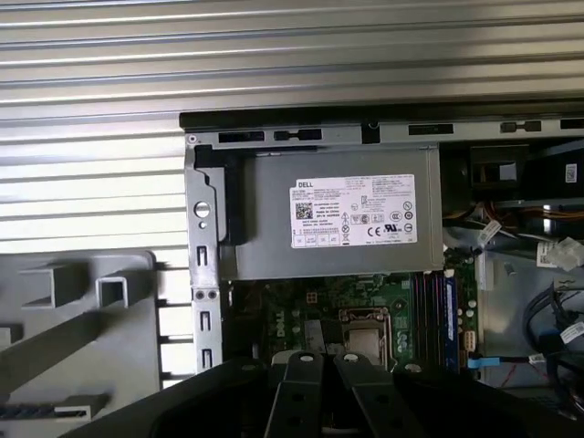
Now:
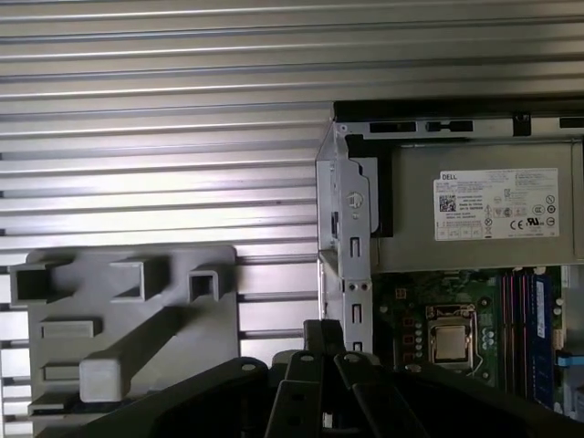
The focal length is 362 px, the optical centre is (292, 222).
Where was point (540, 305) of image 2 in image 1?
[449, 308]
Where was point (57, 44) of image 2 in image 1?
out of view
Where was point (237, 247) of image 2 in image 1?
[156, 253]
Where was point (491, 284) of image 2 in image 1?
[405, 287]
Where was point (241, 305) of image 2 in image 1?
[161, 310]
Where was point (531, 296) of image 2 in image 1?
[444, 298]
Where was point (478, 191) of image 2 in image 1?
[335, 198]
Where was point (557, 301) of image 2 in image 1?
[470, 303]
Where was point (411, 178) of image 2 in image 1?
[267, 186]
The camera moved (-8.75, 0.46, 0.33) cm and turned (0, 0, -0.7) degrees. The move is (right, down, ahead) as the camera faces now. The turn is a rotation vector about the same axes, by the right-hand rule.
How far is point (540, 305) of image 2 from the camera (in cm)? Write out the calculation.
Match in image 1: (449, 308)
Lens distortion: small
Corrected for the turn = (449, 308) rotated by (0, 0, 0.7) degrees = (448, 310)
Disparity in x = 448 - 540 = -92 px
Pixels from centre = 448 - 292 = 156 px
Depth = (focal length * move right - pixels from centre * move ahead) / disparity = (362 * (-8.75) - 156 * 0.33) / (-92) = (-3167.5 - 51.48) / (-92) = -3218.98 / (-92) = 35.0 cm
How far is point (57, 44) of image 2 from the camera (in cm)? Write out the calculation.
Match in image 1: out of view, so can't triangulate
Depth by eye ~ 37.2 cm
